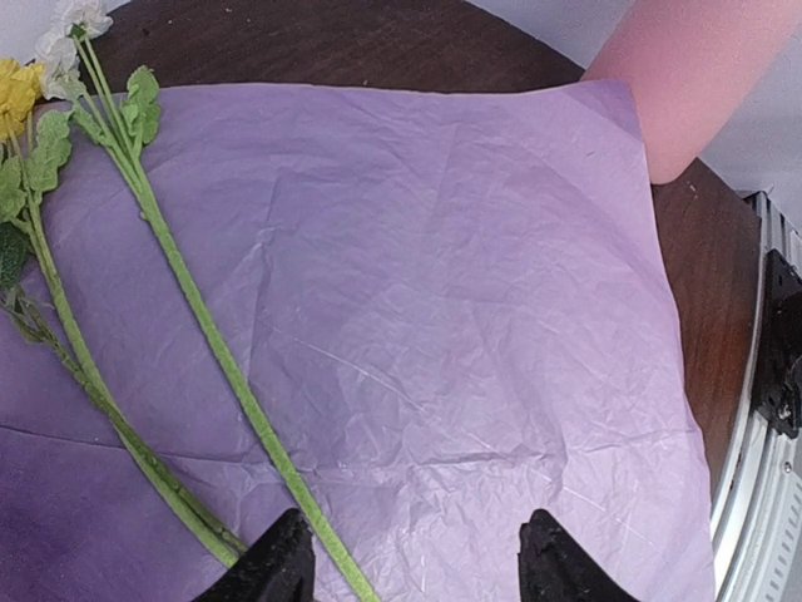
The in-plane displacement between the gripper axis and the paper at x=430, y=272 amounts to 0.007 meters to the right and 0.010 meters up.
The along-axis distance from the fingertips to the paper works out to 0.160 meters.
